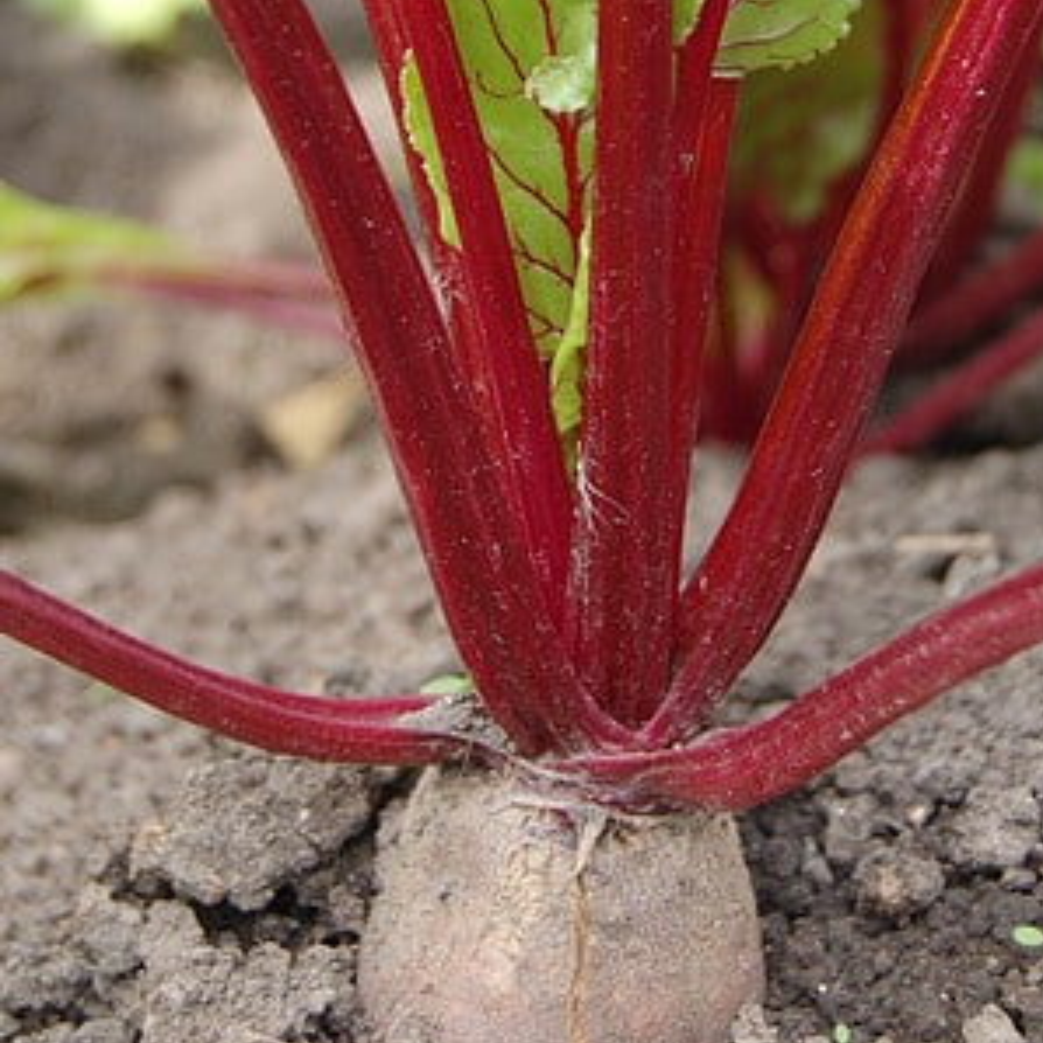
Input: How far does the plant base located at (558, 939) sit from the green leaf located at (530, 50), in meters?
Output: 0.143 m.
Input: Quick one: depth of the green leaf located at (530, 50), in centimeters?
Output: 55.2 cm.
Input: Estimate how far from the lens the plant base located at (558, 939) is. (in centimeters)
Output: 55.8 cm.
